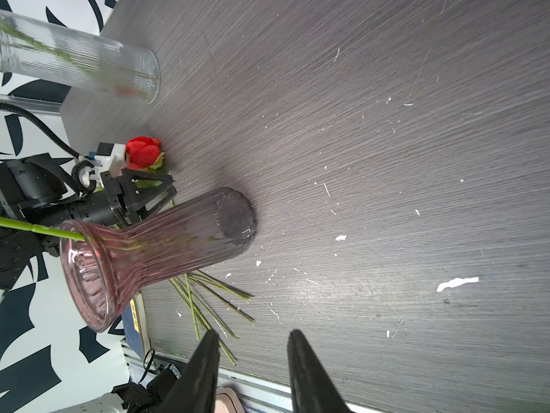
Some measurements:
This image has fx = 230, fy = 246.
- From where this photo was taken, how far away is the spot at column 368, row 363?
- Estimated at 0.297 metres.
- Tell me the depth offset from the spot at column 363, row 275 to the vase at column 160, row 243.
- I'd say -0.058 metres.
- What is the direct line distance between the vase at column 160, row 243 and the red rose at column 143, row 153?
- Straight line: 0.265 metres.
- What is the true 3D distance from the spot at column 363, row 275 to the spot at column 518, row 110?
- Straight line: 0.189 metres.
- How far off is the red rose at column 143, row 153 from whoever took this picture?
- The depth is 0.415 metres.
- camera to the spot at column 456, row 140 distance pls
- Approximately 0.222 metres.
